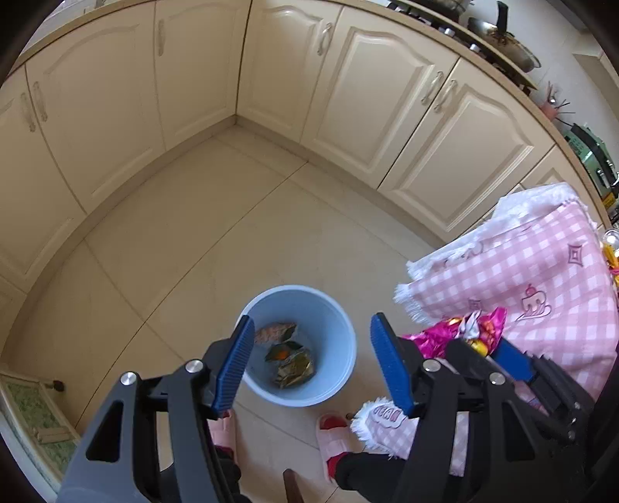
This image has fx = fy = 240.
Comparing the light blue bin at pixel (332, 317) with pixel (375, 368), the nearer to the camera is the light blue bin at pixel (332, 317).
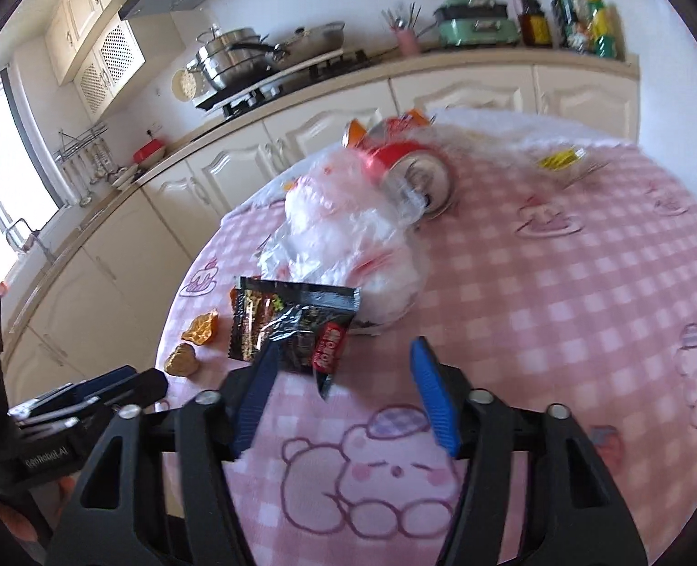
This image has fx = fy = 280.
Comparing the bag at pixel (343, 237) with the red can at pixel (412, 173), the nearer to the camera is the bag.
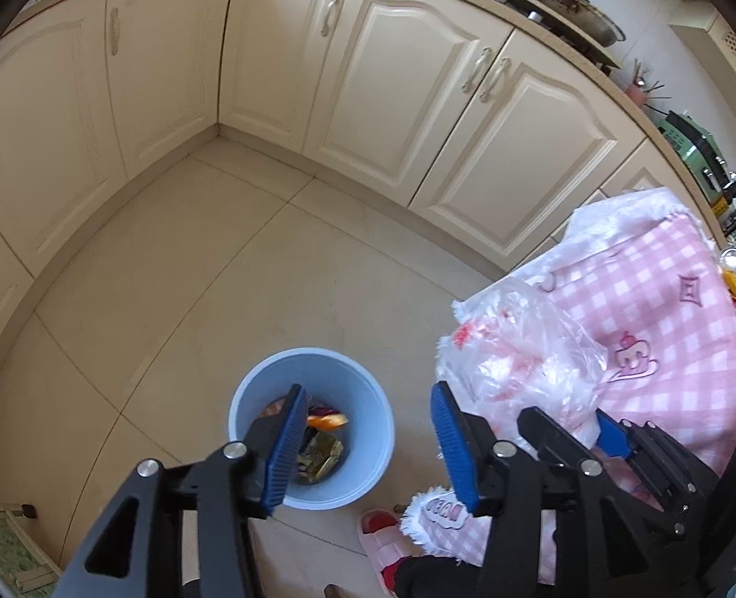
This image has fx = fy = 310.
Comparing the orange peel at pixel (328, 420) with pixel (324, 118), the nearer to the camera is the orange peel at pixel (328, 420).
